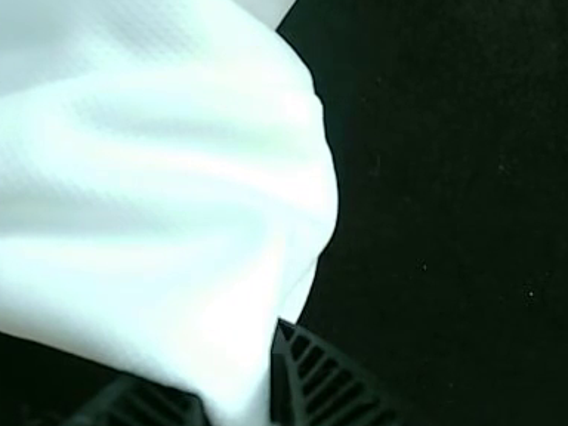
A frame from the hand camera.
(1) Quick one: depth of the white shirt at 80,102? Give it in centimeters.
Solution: 12.7
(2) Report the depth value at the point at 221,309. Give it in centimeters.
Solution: 12.0
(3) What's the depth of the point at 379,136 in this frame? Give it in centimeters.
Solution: 19.3
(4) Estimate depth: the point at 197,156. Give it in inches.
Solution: 5.2
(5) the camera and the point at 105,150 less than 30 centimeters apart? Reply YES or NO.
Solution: YES.
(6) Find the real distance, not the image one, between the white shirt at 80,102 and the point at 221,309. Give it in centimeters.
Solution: 4.7
